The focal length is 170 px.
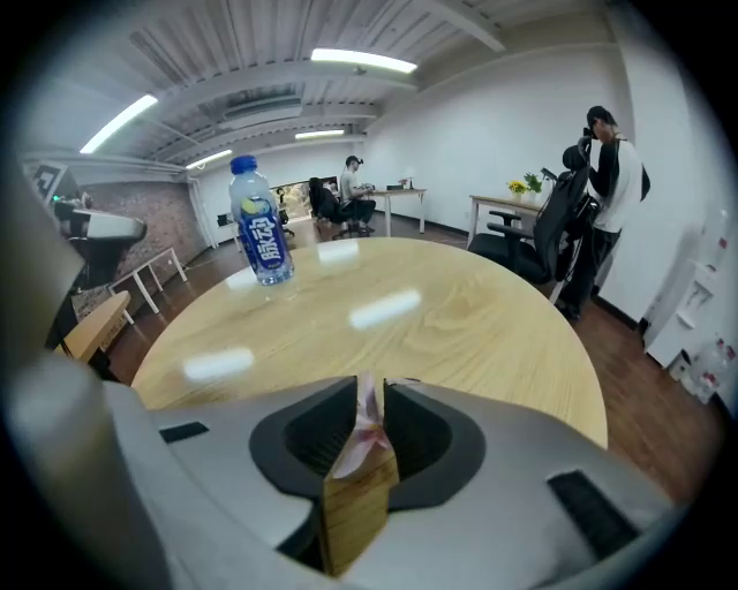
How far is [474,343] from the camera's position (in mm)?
161

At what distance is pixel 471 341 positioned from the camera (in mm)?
164

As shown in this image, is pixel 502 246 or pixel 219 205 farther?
pixel 219 205

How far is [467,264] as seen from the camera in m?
0.301

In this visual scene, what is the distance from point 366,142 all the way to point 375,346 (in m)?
6.154

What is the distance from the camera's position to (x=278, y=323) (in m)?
0.216

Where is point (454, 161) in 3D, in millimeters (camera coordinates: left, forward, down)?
(-1404, 2303, -2151)

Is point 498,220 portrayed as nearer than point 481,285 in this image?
No

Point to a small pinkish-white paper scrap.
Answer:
[367, 429]

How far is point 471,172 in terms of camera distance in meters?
2.147

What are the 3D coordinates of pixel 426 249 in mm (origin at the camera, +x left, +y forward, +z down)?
(-127, 372, -97)

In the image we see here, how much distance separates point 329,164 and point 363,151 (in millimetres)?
1215

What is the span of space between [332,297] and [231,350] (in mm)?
154

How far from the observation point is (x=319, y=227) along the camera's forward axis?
4.292 metres

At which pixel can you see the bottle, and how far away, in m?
(262, 240), 0.257 m

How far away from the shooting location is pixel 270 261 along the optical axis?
279 mm

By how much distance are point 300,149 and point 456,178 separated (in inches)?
185.37

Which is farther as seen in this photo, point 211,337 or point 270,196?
point 270,196

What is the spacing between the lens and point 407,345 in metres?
0.172

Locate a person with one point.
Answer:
[605, 173]
